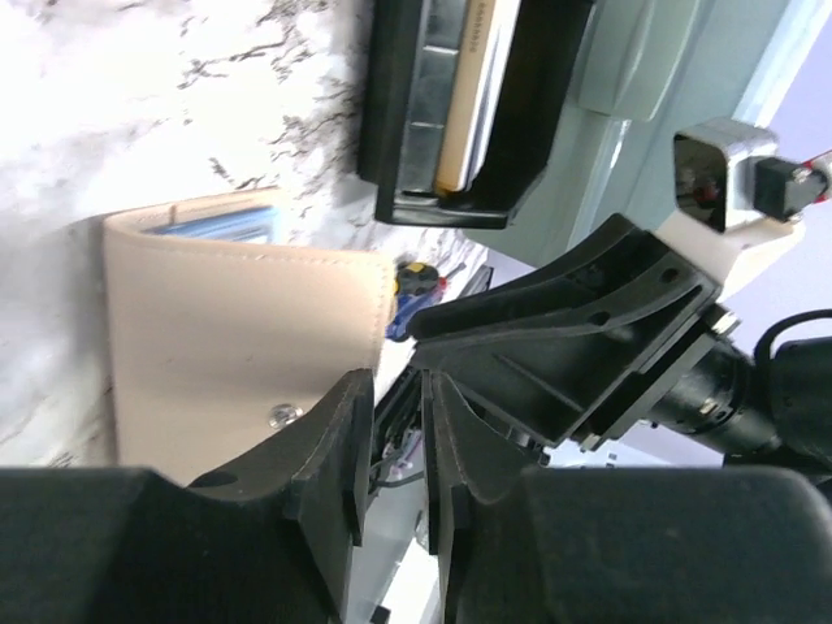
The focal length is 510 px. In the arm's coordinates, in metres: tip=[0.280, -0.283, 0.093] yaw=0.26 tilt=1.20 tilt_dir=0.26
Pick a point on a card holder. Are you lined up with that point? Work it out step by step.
Card holder: at (229, 332)
Spot straight below the gripper: (180, 311)
Gap right in the picture ≈ -0.014 m (measured in the arm's xy plane; from this camera angle, the point appears right of the landing spot)
Gap up in the picture ≈ 0.021 m (measured in the arm's xy plane; from this camera angle, the point appears below the landing spot)
Picture right, in the arm's axes = (cos(yaw), sin(yaw)) = (cos(0.26), sin(0.26)) = (0.966, 0.257)
Picture up, in the arm's axes = (-sin(yaw), cos(yaw)) = (-0.257, 0.966)
Move = gap right × picture right + gap up × picture up = -0.014 × (0.966, 0.257) + 0.021 × (-0.257, 0.966) = (-0.019, 0.017) m
New position = tip + move = (0.280, -0.283) + (-0.019, 0.017) = (0.261, -0.266) m
Length of the move = √((-0.019)² + 0.017²) = 0.025 m
Lined up (within 0.02 m)? 0.025 ≥ 0.02, so no
